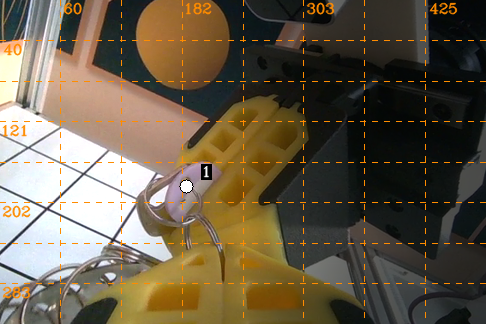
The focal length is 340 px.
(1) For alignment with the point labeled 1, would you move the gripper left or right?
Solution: left
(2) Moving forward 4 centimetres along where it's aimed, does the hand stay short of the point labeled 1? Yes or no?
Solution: no
